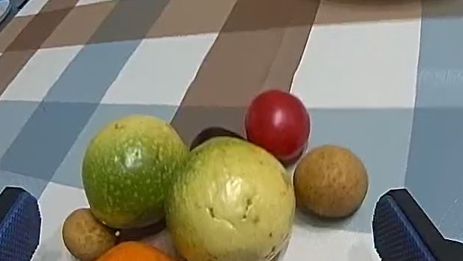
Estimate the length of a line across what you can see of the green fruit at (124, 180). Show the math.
Physical size ≈ 5.0 cm
Endpoints: (107, 225), (150, 116)
Size in the image = √((150 - 107)² + (225 - 116)²) = 117 px
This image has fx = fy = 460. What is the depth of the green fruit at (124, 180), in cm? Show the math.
Depth = focal length × physical size / size in the image = 460 × 5.0 / 117 = 19.7 cm
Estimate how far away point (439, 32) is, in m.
0.218
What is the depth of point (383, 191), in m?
0.170
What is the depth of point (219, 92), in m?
0.256
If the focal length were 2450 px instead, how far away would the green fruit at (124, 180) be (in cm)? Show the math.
Depth = focal length × physical size / size in the image = 2450 × 5.0 / 117 = 104.7 cm
